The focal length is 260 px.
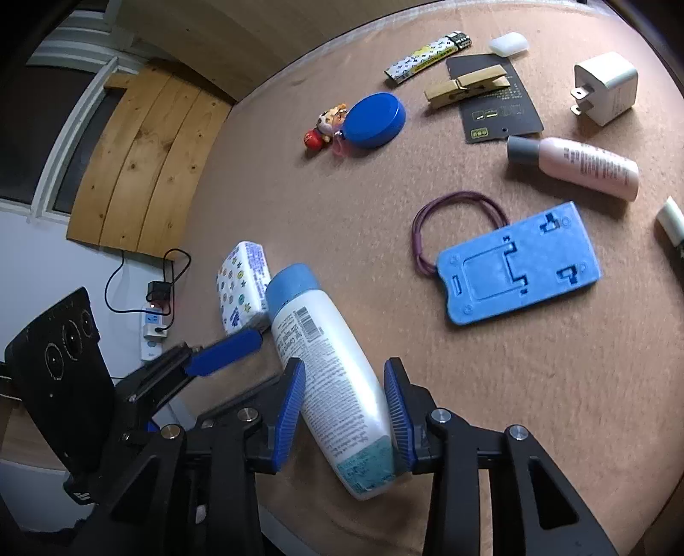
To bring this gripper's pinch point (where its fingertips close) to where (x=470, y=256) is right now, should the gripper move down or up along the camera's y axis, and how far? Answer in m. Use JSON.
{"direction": "up", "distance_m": 0.056}

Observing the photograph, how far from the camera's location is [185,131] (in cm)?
39.8

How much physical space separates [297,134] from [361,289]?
0.623ft

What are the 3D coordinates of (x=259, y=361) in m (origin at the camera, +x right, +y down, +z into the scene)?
(-0.072, 0.056, 0.217)

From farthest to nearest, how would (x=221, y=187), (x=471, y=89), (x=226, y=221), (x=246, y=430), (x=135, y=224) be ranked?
1. (x=135, y=224)
2. (x=221, y=187)
3. (x=226, y=221)
4. (x=471, y=89)
5. (x=246, y=430)

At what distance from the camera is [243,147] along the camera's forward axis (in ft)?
1.057

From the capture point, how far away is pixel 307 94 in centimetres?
24.2

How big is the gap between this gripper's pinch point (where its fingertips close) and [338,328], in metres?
0.022

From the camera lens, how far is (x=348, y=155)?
0.598ft

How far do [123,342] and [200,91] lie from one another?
571 mm

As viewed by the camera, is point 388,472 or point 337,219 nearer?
point 388,472

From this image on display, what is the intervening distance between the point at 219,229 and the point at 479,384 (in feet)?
1.106

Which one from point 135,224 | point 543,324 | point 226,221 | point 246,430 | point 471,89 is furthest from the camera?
point 135,224

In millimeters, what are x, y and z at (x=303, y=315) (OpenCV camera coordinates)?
(-22, 10, 145)

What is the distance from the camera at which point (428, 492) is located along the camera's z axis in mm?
110

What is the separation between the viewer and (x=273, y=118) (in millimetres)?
281

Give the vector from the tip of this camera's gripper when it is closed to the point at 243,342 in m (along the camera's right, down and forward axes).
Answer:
(-0.072, -0.004, 0.047)

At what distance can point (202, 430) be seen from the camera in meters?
0.073

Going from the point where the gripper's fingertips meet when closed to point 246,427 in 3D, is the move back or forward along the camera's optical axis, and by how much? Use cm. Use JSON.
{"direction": "back", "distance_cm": 5.7}

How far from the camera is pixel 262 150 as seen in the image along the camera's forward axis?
0.279m

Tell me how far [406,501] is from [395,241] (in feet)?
0.504

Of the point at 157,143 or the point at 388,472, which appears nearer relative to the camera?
the point at 388,472

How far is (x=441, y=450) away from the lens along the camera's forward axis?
0.213 ft

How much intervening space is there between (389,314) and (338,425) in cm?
6.6

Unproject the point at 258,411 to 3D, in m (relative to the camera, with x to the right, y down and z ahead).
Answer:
(-0.029, 0.039, 0.081)

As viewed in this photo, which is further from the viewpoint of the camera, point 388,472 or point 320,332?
point 320,332

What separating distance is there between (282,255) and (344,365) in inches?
4.89
